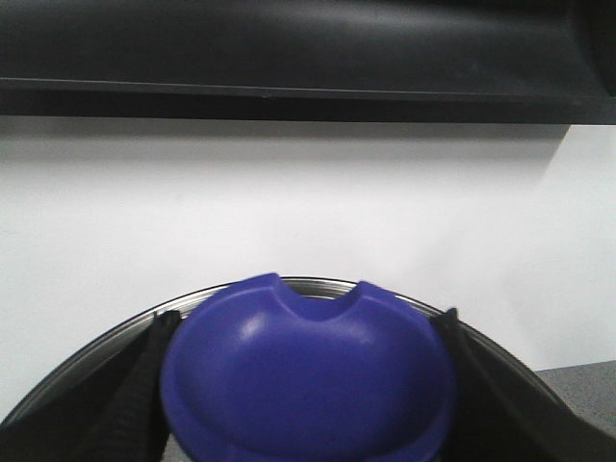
Prompt: Please identify which of point 176,380 and point 105,251 is nearest the camera.
Response: point 176,380

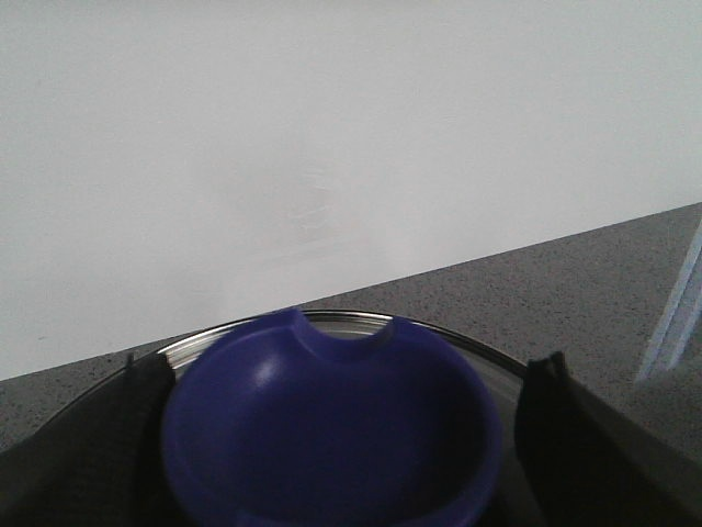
Prompt: Please identify which of point 212,175 and point 429,136 is nearest the camera.
Response: point 212,175

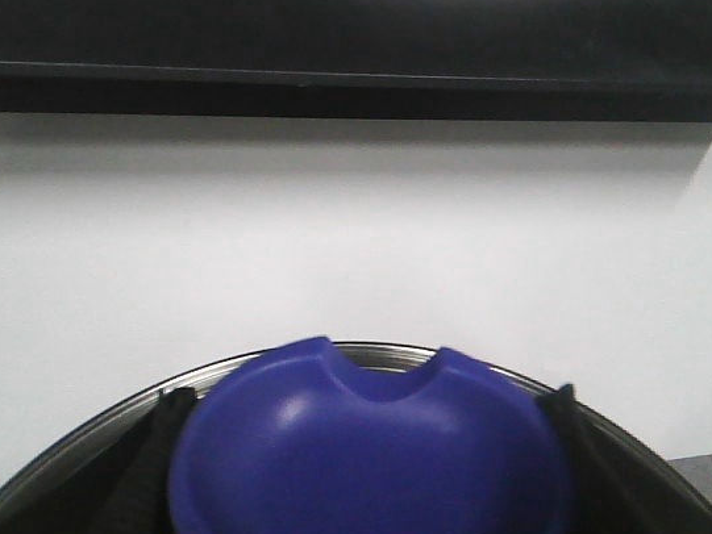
Prompt: Please identify which of point 41,142 and point 96,510 is nearest the camera.
Response: point 96,510

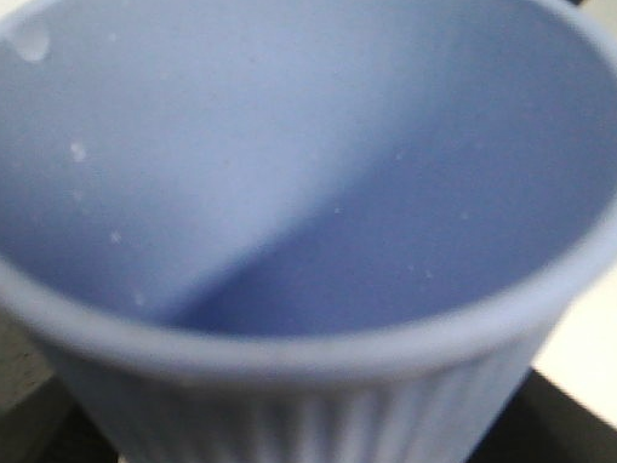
Prompt: Please identify which of point 598,28 and point 226,123 is nearest the camera.
Response: point 598,28

